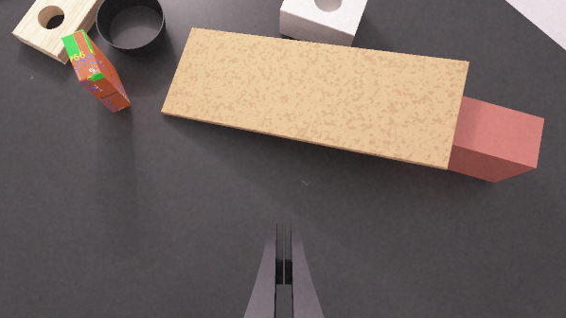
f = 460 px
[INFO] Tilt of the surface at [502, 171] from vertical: 0°
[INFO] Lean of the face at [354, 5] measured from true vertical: 90°
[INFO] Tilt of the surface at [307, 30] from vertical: 0°
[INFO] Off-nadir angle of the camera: 12°
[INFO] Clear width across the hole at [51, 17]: 0.9 inches
